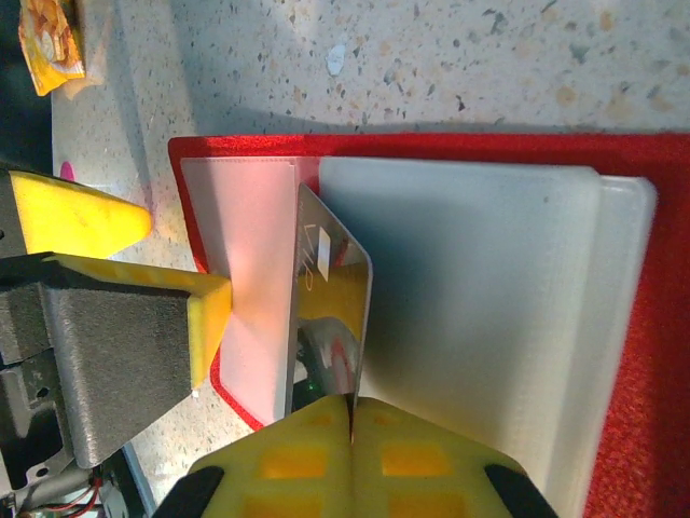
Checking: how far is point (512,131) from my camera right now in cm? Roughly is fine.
8

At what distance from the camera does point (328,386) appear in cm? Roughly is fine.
11

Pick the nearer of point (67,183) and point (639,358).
point (639,358)

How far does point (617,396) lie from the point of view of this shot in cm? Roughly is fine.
7

